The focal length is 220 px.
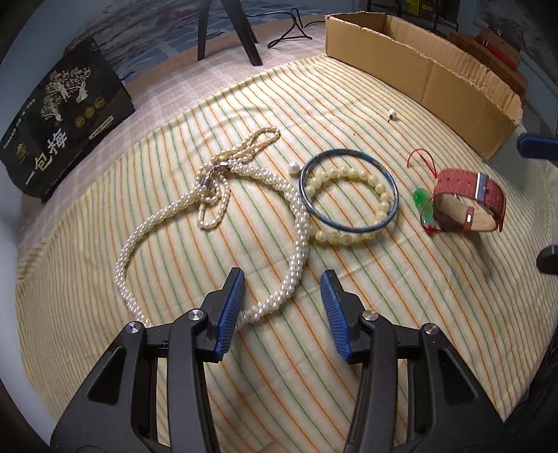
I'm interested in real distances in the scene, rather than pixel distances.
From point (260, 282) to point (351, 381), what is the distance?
3.25 inches

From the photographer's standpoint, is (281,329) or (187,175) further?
(187,175)

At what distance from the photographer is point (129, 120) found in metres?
0.22

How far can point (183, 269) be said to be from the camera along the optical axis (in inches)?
5.06

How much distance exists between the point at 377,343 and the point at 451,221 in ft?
0.39

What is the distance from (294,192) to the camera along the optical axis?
5.56 inches

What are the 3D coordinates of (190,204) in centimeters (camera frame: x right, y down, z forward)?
(-6.6, -1.2, 15.0)

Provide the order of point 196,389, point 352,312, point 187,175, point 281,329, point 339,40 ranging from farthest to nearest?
point 339,40
point 187,175
point 281,329
point 352,312
point 196,389

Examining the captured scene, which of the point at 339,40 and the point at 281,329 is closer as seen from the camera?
the point at 281,329

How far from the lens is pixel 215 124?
17.9cm

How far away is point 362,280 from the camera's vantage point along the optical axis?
0.383ft

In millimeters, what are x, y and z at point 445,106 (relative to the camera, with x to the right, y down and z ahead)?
(169, -117, 146)

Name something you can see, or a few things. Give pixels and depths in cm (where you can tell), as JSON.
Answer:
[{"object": "green charm", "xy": [420, 198], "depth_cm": 13.2}, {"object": "striped cloth", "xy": [291, 371], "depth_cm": 9.9}, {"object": "pale bead bracelet", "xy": [348, 237]}, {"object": "dark bangle", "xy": [348, 190]}, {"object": "long pearl necklace", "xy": [299, 223]}, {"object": "thinner pearl strand", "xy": [258, 139]}]

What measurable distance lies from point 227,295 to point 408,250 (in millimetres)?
112

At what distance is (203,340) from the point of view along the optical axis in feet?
0.22

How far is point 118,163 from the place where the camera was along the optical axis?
18.0cm

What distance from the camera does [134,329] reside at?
6.3 cm

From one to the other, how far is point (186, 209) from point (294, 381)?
5.34 inches
